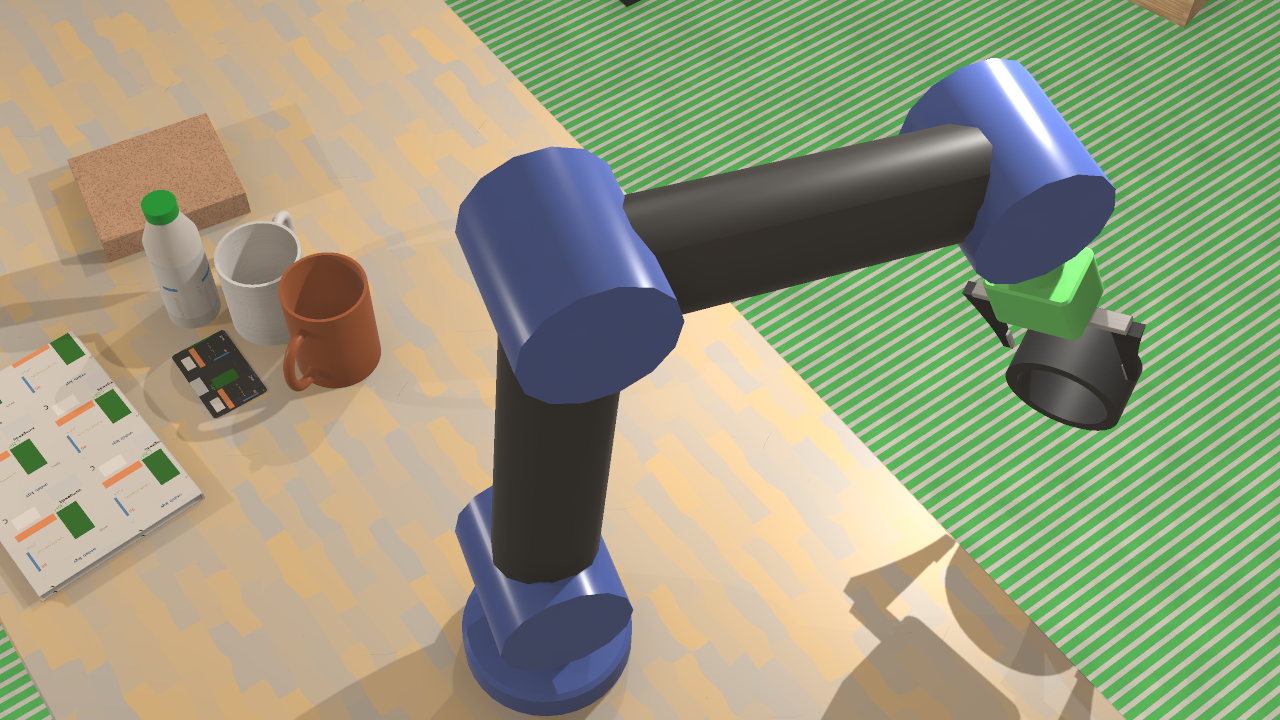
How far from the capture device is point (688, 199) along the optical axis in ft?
3.209

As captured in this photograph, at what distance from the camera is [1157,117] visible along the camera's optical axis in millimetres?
2614

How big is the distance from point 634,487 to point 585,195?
0.526 m

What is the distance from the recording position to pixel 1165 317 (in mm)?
2378

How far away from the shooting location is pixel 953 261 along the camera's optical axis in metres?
2.436

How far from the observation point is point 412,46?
1749 mm

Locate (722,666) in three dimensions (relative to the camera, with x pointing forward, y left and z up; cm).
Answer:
(133.1, -6.7, -25.0)

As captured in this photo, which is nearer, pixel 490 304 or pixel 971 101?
pixel 490 304

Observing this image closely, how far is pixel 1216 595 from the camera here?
211.4 cm

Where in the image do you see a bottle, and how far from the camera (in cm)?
(178,262), 145.0 cm

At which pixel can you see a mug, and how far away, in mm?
(334, 339), 1430 mm

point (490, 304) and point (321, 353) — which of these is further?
point (321, 353)

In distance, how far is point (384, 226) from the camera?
1602 mm

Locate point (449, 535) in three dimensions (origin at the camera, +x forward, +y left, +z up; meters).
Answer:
(1.400, 0.163, -0.150)

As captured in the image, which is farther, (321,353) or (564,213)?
(321,353)

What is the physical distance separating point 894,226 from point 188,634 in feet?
2.264

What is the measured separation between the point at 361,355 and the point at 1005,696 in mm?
628

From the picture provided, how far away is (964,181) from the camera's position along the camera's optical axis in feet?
3.441

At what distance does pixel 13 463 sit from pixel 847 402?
3.934 ft
